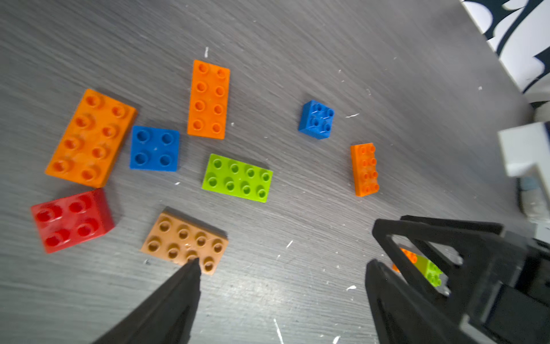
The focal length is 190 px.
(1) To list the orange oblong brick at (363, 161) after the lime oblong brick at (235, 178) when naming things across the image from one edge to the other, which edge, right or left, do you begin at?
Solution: left
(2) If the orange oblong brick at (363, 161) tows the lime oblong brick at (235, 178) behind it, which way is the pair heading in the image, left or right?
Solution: right
